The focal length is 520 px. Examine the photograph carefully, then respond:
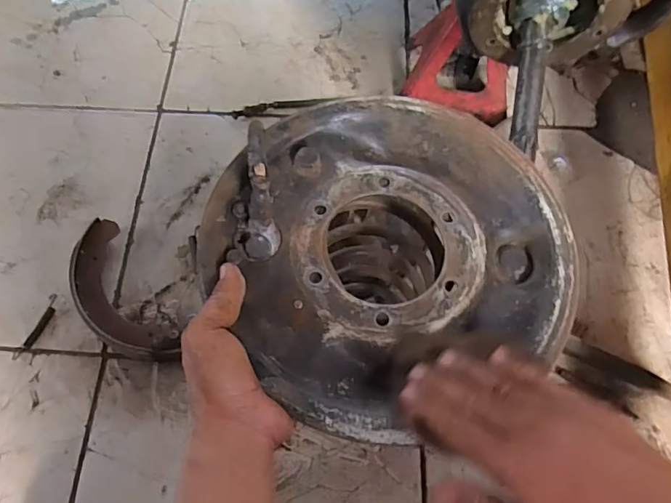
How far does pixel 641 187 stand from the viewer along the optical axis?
0.803 m

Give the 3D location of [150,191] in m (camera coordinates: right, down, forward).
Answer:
(-0.276, -0.089, 0.755)

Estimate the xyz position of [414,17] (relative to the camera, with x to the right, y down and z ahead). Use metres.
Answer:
(0.136, -0.410, 0.923)

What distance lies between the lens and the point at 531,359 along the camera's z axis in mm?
348

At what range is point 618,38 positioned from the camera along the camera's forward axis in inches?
22.09

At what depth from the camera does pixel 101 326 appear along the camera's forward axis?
0.648 metres

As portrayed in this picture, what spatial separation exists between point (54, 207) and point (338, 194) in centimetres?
52.0

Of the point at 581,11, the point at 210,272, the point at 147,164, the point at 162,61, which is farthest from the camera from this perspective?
the point at 162,61

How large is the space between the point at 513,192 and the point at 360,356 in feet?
0.584

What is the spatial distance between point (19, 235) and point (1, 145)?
172 millimetres

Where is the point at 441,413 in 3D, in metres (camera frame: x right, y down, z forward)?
(0.064, 0.099, 0.323)

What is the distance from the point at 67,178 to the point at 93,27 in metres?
0.316

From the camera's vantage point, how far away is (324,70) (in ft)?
2.856

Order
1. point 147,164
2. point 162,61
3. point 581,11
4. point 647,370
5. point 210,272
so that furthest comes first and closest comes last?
1. point 162,61
2. point 147,164
3. point 647,370
4. point 581,11
5. point 210,272

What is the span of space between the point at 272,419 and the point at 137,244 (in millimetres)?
479

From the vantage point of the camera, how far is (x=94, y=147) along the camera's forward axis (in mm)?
779

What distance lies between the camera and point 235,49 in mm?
878

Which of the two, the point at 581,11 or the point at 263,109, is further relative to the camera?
the point at 263,109

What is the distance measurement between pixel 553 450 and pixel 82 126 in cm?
78.1

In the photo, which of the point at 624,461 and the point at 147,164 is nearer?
the point at 624,461

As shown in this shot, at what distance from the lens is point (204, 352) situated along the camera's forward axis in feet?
1.051

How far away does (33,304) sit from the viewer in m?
0.662

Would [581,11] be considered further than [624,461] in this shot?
Yes
